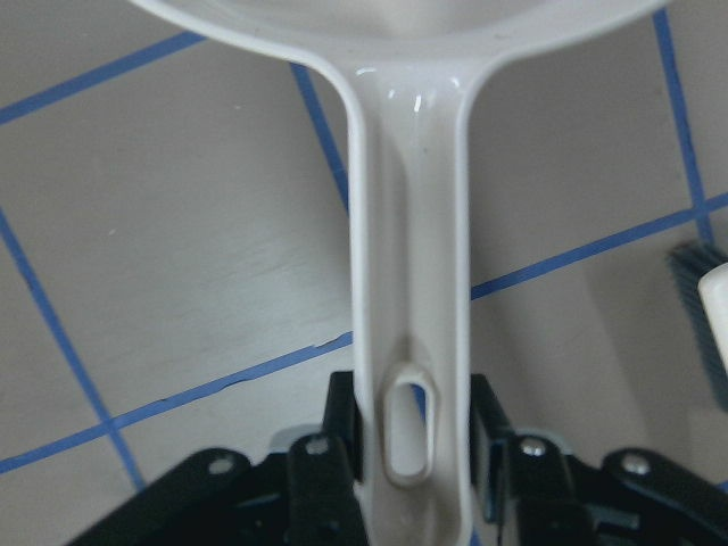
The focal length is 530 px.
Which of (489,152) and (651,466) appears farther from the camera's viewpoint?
(489,152)

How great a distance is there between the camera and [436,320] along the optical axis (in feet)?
0.476

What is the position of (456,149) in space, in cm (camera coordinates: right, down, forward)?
(2.3, -3.2, 13.9)

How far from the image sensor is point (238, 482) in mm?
98

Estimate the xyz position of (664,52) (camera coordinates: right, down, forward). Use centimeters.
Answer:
(20.8, -15.4, 36.9)

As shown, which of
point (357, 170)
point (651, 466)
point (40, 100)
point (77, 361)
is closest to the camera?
point (651, 466)

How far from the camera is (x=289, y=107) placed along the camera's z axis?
14.45 inches

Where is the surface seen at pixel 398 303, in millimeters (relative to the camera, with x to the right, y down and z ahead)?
(8, 9, 147)

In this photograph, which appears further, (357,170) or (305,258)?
(305,258)

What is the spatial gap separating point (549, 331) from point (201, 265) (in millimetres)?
265

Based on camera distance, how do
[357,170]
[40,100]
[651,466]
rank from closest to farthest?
1. [651,466]
2. [357,170]
3. [40,100]

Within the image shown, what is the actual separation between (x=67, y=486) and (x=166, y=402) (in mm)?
106

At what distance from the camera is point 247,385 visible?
0.400 meters

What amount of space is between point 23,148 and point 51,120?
2.9cm

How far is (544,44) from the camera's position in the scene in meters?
0.148

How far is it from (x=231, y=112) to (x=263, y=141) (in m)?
0.029

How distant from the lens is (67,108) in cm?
36.3

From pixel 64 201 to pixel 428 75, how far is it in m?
0.329

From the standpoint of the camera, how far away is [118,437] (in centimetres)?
40.4

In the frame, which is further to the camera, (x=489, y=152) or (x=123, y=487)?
(x=123, y=487)

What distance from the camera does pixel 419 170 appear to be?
5.62 inches

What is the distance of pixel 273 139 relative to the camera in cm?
37.0

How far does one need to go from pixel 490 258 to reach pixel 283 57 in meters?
0.276
